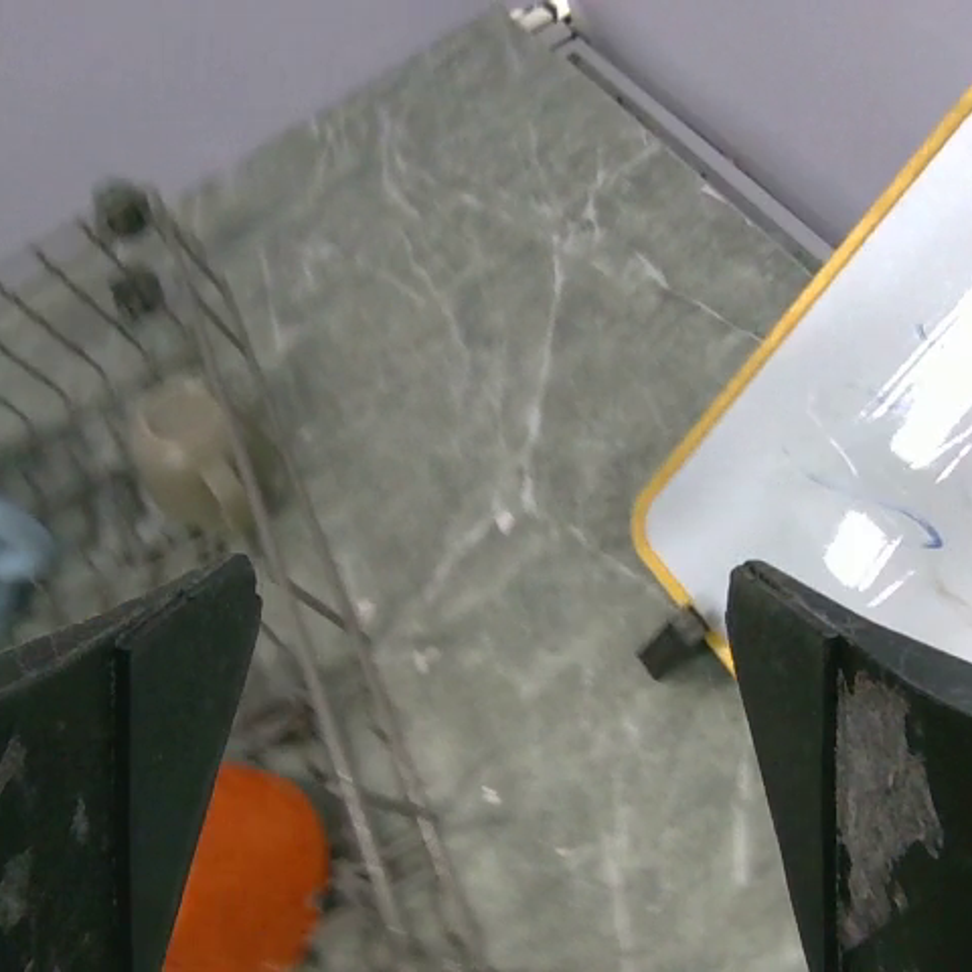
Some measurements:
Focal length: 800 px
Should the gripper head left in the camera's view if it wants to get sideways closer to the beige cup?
yes
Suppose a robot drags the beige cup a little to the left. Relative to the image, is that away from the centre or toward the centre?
away from the centre
